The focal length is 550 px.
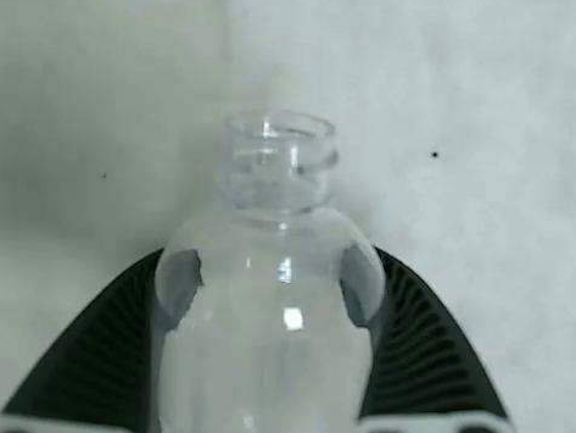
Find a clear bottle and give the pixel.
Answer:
[273,337]

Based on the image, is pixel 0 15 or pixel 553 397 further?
pixel 553 397

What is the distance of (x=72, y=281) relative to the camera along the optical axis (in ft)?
0.439

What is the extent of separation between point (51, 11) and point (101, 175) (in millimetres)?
34

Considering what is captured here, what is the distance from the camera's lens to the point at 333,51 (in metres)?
0.106

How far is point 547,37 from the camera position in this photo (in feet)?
0.339

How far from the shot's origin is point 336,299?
0.397ft

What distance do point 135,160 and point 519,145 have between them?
81 millimetres

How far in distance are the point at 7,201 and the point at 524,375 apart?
0.435ft

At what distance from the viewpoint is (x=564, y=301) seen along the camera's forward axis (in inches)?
5.19

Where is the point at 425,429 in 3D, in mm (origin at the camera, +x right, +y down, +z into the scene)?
(20, 31, 80)

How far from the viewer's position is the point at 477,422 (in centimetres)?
8.1

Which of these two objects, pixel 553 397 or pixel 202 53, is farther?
pixel 553 397

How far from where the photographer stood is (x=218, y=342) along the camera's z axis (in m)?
0.125

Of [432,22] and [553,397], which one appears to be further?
[553,397]

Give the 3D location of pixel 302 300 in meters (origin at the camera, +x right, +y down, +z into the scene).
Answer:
(0.003, 0.019, 0.121)

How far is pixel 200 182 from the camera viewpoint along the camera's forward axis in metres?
0.120

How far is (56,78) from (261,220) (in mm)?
51
